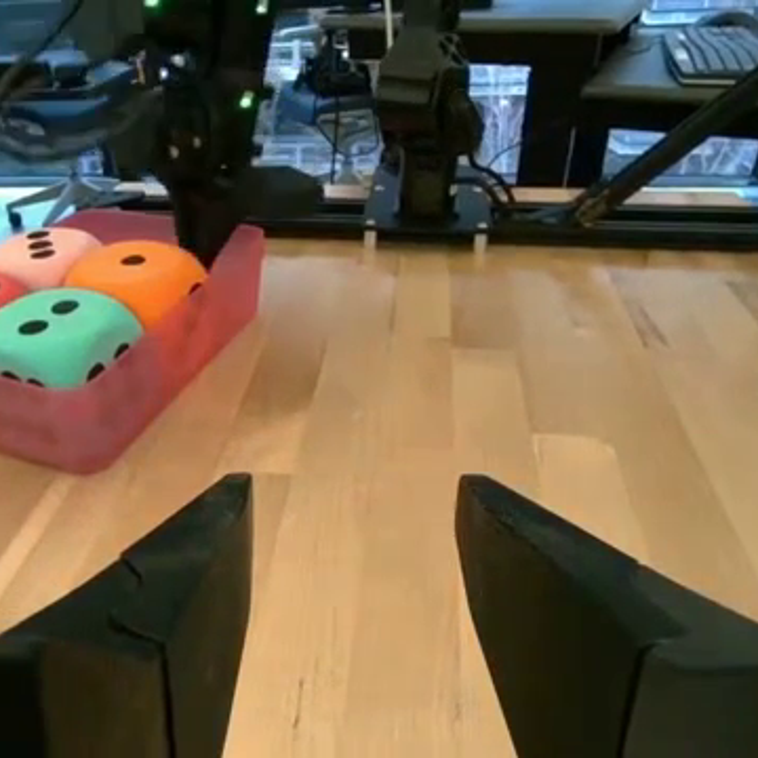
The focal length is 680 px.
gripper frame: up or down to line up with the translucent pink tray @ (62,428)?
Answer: Down.
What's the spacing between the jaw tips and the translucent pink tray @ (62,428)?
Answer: Roughly 306 millimeters.
